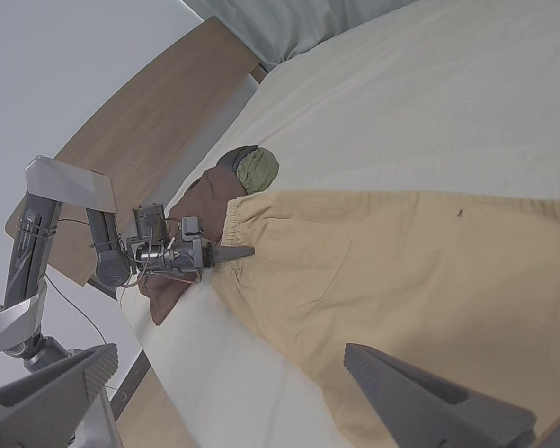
Query: Pixel (159, 78) is how far from pixel (157, 96)?
[A] 17.8 centimetres [B] 59.6 centimetres [C] 32.6 centimetres [D] 9.7 centimetres
Result: [D] 9.7 centimetres
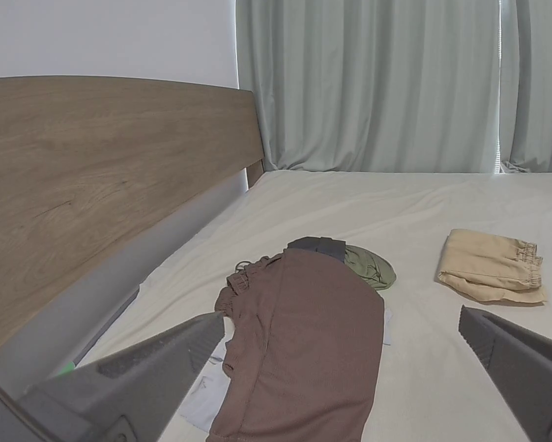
Query: Pixel (231, 1) is how far from pixel (481, 384)?
[A] 122.9 centimetres [B] 176.1 centimetres [C] 252.3 centimetres [D] 361.6 centimetres
Result: [B] 176.1 centimetres
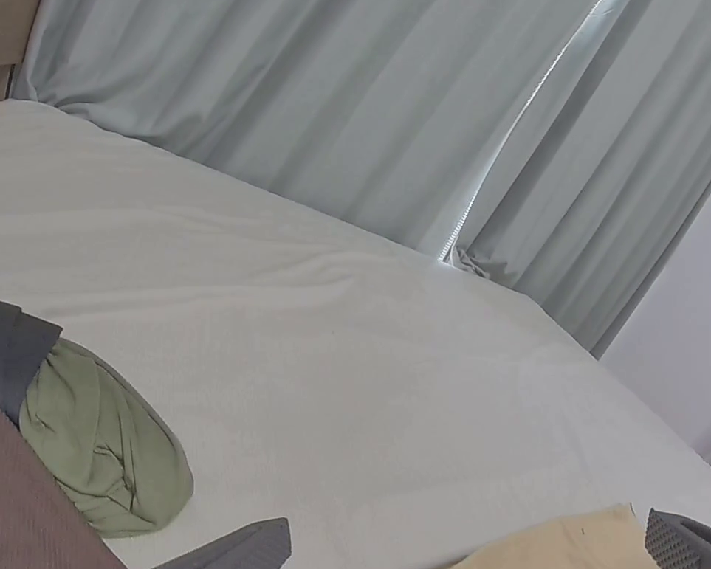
Query: Pixel (542, 567) is how far from pixel (608, 85)?
[A] 107.9 centimetres [B] 156.5 centimetres
Result: [B] 156.5 centimetres
